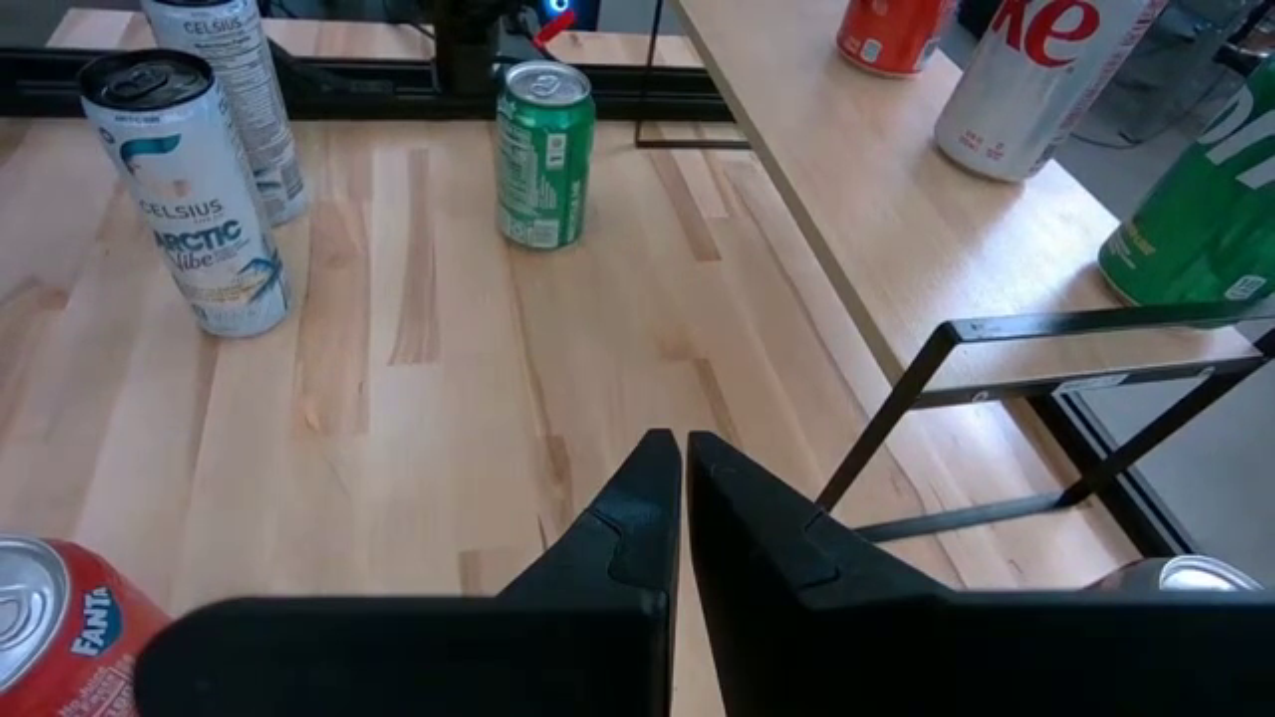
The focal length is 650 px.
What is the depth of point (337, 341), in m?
0.410
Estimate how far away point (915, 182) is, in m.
0.360
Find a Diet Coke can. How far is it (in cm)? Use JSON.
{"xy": [1056, 46], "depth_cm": 31.0}
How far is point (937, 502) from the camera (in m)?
0.398
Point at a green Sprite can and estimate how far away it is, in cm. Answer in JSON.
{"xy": [546, 116], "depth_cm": 40.4}
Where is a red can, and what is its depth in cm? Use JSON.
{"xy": [82, 620], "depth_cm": 19.0}
